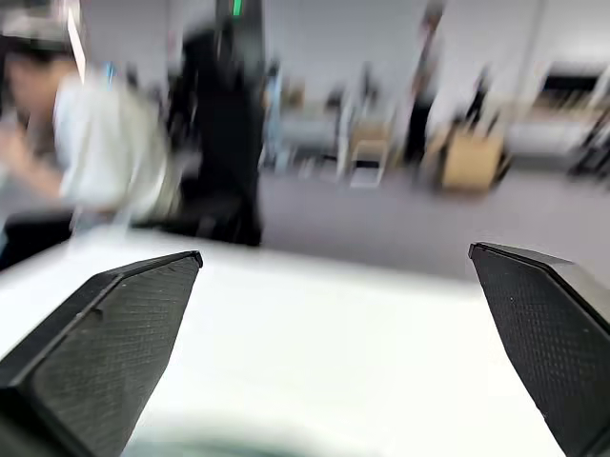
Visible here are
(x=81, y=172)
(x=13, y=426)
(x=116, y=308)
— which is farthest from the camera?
(x=81, y=172)

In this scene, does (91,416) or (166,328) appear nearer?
(91,416)

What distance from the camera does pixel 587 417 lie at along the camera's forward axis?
0.06 metres

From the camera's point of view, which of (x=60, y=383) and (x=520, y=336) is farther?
(x=520, y=336)

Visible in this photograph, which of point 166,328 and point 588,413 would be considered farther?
point 166,328

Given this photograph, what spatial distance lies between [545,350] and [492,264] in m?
0.03

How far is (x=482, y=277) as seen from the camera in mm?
93

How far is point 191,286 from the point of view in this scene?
93 millimetres

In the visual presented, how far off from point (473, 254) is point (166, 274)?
97mm

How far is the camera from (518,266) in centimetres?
7.5

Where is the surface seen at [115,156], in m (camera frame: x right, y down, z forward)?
(-0.567, -0.252, 0.830)

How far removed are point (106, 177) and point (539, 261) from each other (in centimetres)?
101.4

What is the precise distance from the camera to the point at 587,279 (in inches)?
2.52

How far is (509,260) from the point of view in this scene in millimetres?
78

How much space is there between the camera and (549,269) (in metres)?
0.07

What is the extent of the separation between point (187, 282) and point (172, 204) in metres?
0.96

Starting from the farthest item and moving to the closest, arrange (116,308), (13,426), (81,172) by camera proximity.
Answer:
1. (81,172)
2. (116,308)
3. (13,426)

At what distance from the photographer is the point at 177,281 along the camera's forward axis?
0.09 meters

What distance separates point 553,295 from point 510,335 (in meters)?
0.02

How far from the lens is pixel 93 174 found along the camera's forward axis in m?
0.81

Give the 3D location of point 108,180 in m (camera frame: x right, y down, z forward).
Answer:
(-0.588, -0.184, 0.829)

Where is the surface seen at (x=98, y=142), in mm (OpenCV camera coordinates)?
(-598, -285, 805)

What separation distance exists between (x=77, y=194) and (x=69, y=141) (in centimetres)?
14.4
